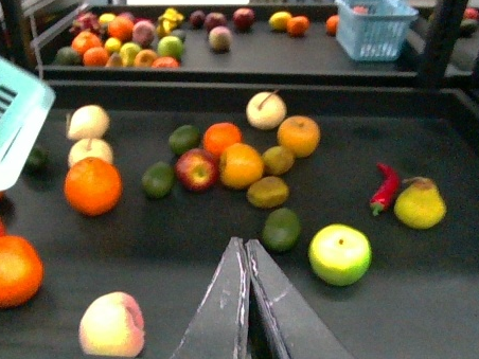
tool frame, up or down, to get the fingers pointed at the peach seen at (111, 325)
Move down.

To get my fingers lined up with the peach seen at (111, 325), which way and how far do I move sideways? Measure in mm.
117 millimeters left, more or less.

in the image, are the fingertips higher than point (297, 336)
Yes.

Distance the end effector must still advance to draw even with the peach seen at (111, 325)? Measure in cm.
About 24.5 centimeters.

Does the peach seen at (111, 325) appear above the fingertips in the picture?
No.

